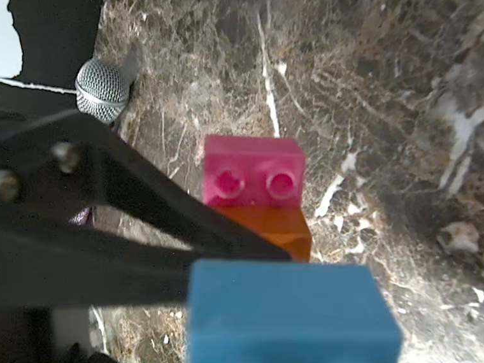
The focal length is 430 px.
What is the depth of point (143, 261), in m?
0.09
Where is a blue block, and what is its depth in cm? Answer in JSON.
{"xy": [293, 327], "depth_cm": 6.3}
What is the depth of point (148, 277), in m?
0.09
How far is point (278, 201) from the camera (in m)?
0.14
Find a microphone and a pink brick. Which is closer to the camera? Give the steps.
Microphone: pixel (102, 85), depth ≈ 40.3 cm
Pink brick: pixel (251, 167), depth ≈ 13.4 cm
Comparison: 13.4 < 40.3
Closer to the camera: pink brick
